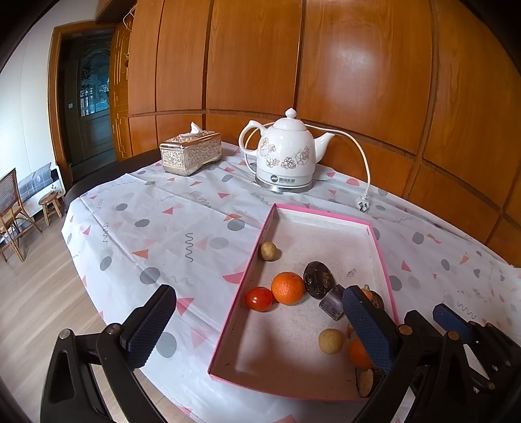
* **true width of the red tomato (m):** 0.029
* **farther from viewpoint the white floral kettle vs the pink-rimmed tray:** white floral kettle
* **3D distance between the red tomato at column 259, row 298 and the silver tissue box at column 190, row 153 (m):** 0.441
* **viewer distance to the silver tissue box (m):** 0.493
